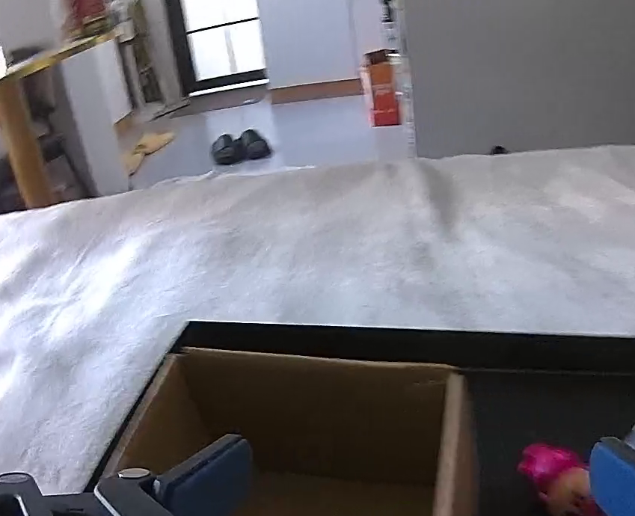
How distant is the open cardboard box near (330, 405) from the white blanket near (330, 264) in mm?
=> 277
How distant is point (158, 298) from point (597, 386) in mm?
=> 408
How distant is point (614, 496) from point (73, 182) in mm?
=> 1908
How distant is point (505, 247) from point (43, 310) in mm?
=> 496
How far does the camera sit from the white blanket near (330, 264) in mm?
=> 541
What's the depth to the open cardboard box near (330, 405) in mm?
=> 272
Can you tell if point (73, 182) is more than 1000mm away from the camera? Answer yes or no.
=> yes
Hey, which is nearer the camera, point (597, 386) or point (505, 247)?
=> point (597, 386)
